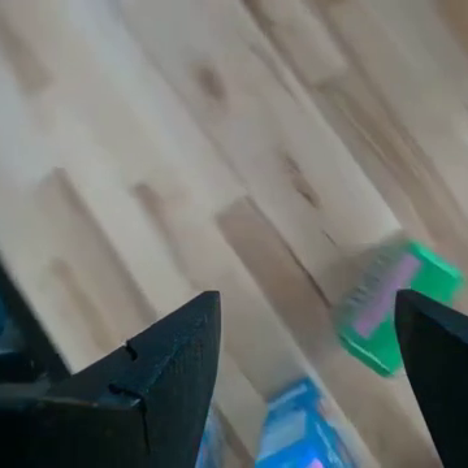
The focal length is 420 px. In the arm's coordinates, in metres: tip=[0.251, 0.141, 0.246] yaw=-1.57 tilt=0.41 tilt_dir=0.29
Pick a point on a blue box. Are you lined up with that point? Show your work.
Blue box: at (297, 423)
Going straight down, the gripper lands at: (321, 266)
Offset right in the picture ~ -0.015 m
Offset up in the picture ~ -0.100 m
Picture right, in the arm's axes = (cos(yaw), sin(yaw)) = (cos(-1.57), sin(-1.57)) = (0.001, -1.000)
Picture up, in the arm's axes = (-sin(yaw), cos(yaw)) = (1.000, 0.001)
Move = offset right * picture right + offset up * picture up = -0.015 * (0.001, -1.000) + (-0.100) * (1.000, 0.001) = (-0.100, 0.015) m
Goal = tip + move = (0.251, 0.141) + (-0.100, 0.015) = (0.151, 0.156) m
Length of the move = sqrt((-0.100)**2 + 0.015**2) = 0.101 m
Lined up (within 0.02 m)? 0.101 >= 0.02, so no
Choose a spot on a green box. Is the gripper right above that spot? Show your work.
Green box: at (381, 341)
Going straight down, the gripper lands at: (321, 266)
Offset right in the picture ~ 0.035 m
Offset up in the picture ~ -0.037 m
Picture right, in the arm's axes = (cos(yaw), sin(yaw)) = (cos(-1.57), sin(-1.57)) = (0.001, -1.000)
Picture up, in the arm's axes = (-sin(yaw), cos(yaw)) = (1.000, 0.001)
Move = offset right * picture right + offset up * picture up = 0.035 * (0.001, -1.000) + (-0.037) * (1.000, 0.001) = (-0.037, -0.035) m
Goal = tip + move = (0.251, 0.141) + (-0.037, -0.035) = (0.214, 0.106) m
Length of the move = sqrt((-0.037)**2 + (-0.035)**2) = 0.051 m
Lined up (within 0.02 m)? 0.051 >= 0.02, so no
